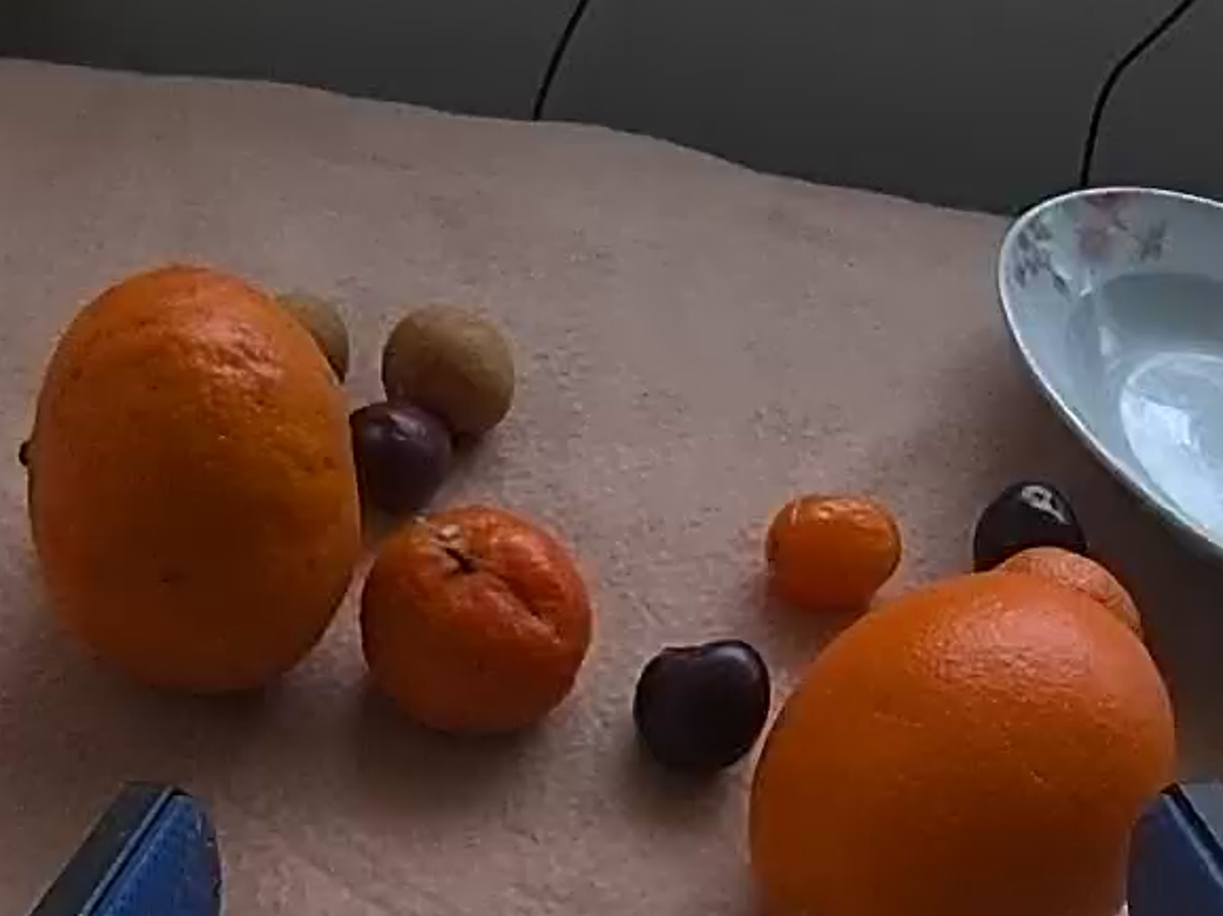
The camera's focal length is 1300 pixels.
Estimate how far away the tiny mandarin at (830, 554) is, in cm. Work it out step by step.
Actual size ≈ 2.8 cm
Edge pixels: (767, 554), (900, 554)
Size in the image = 900 − 767 = 133 px
Depth = focal length × actual size / size in the image = 1300 × 2.8 / 133 = 27.4 cm
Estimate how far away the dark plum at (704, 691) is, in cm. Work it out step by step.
Actual size ≈ 2.5 cm
Edge pixels: (704, 642), (704, 777)
Size in the image = 777 − 642 = 135 px
Depth = focal length × actual size / size in the image = 1300 × 2.5 / 135 = 24.1 cm
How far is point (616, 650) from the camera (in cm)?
25.0
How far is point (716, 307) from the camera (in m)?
0.338
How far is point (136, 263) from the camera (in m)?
0.305
